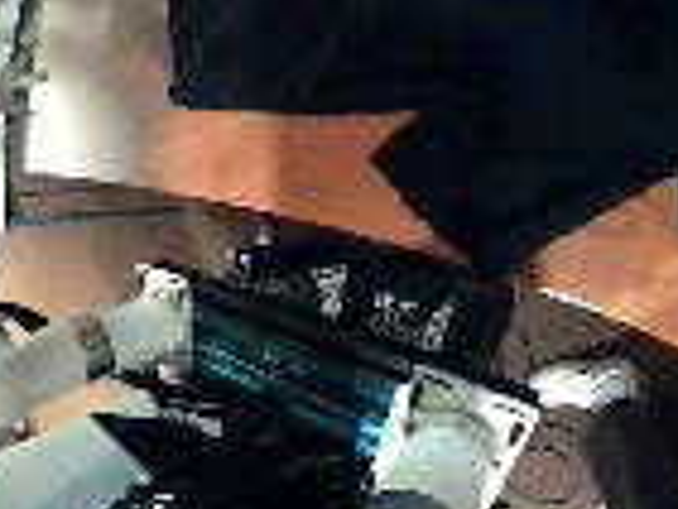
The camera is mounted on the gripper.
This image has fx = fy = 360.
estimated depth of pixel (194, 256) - 154.9 cm
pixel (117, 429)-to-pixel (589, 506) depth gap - 42.1 cm
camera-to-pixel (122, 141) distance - 46.8 cm
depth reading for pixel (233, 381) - 48.5 cm
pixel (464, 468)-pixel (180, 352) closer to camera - Pixel (464, 468)
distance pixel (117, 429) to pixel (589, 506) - 127.7 cm
